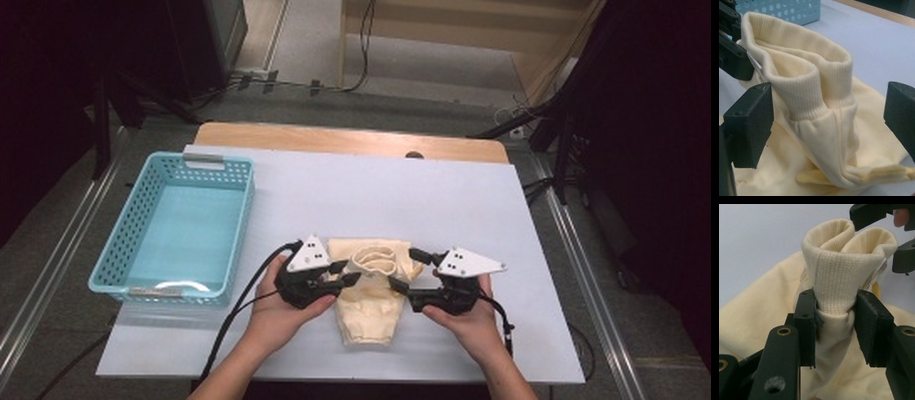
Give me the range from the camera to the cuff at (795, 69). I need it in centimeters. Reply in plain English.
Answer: About 10.4 cm.
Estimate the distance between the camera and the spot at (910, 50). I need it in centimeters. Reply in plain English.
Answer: I'd say 31.2 cm.
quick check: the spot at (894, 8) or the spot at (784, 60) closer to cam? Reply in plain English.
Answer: The spot at (784, 60) is closer to the camera.
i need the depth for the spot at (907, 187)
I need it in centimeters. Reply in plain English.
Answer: 15.0 cm or so.
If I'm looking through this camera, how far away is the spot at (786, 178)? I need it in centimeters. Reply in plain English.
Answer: The camera is 15.2 cm from the spot at (786, 178).
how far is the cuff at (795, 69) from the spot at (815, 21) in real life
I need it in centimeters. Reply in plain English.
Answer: Estimated: 35.2 cm.
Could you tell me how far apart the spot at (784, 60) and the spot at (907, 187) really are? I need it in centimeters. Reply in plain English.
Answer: Somewhere around 14.5 cm.
